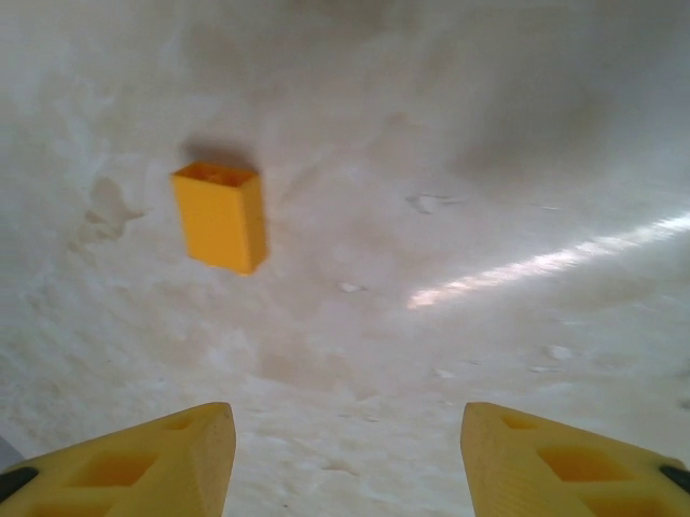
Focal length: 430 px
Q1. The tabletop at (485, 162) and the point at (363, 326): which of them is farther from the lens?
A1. Measured from the camera, the farther of the tabletop at (485, 162) and the point at (363, 326) is the point at (363, 326).

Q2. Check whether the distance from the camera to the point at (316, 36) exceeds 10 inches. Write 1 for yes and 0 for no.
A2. 0

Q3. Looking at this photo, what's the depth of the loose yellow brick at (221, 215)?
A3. The loose yellow brick at (221, 215) sits 6 inches from the camera.

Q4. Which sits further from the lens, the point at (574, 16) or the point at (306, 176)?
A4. When the point at (306, 176) and the point at (574, 16) are compared by camera distance, the farther is the point at (306, 176).

